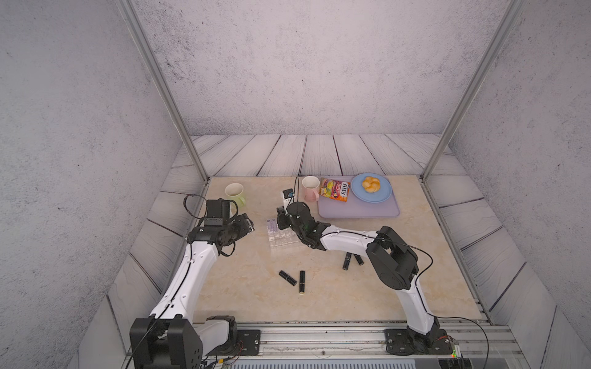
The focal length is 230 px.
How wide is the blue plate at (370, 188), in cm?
20.3
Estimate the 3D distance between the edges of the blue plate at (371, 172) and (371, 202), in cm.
18.1
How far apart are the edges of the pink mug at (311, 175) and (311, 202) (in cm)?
12.5
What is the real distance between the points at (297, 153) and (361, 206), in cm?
40.1
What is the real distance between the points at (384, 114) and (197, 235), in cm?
87.0
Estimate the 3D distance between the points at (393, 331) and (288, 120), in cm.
89.3
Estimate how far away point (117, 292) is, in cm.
68.2
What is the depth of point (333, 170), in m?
1.240
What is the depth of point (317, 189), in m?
1.056
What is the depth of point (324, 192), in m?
1.129
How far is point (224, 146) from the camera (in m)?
1.127
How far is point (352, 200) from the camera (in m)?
1.121
